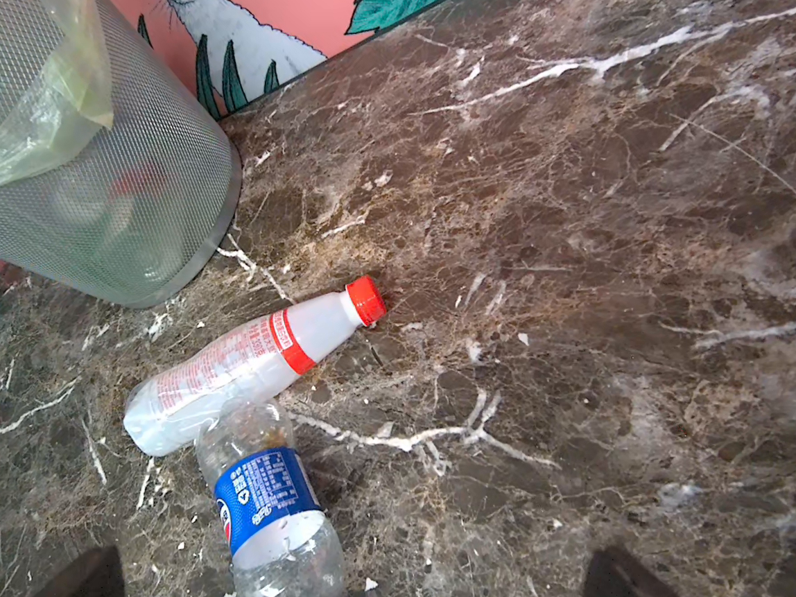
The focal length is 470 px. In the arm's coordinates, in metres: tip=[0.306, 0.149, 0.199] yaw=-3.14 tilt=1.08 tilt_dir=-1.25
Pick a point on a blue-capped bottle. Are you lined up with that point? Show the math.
Blue-capped bottle: at (283, 542)
Spot straight below the gripper: (531, 584)
Gap right in the picture ≈ -0.115 m
Gap up in the picture ≈ 0.019 m
Picture right, in the arm's axes = (cos(yaw), sin(yaw)) = (cos(-3.14), sin(-3.14)) = (-1.000, -0.002)
Picture up, in the arm's axes = (-sin(yaw), cos(yaw)) = (0.002, -1.000)
Move = gap right × picture right + gap up × picture up = -0.115 × (-1.000, -0.002) + 0.019 × (0.002, -1.000) = (0.115, -0.019) m
Target = tip + move = (0.306, 0.149) + (0.115, -0.019) = (0.421, 0.130) m
Distance to move = √(0.115² + (-0.019)²) = 0.117 m
Lined up (within 0.02 m)? 0.117 ≥ 0.02, so no
